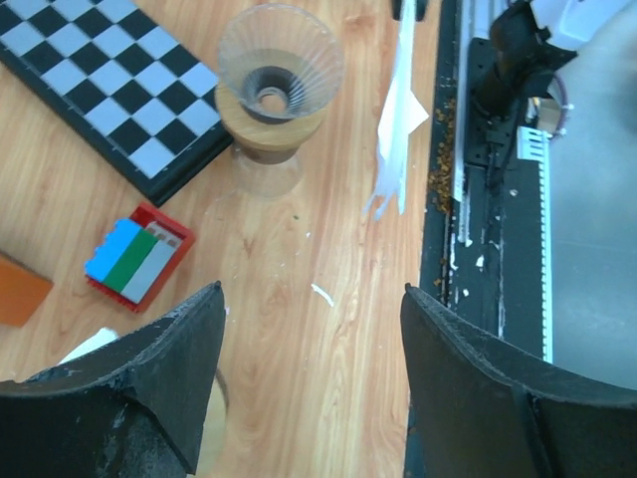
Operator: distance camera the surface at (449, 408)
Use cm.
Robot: 9.6 centimetres, roughly.
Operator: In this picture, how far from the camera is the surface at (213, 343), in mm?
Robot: Close to 131 millimetres.
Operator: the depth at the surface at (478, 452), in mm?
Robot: Looks like 80 millimetres.
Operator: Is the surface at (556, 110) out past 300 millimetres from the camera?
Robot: Yes.
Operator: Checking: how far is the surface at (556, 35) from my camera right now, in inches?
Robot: About 16.9 inches from the camera.
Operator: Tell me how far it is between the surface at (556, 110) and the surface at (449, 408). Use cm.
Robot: Around 62.0 centimetres.
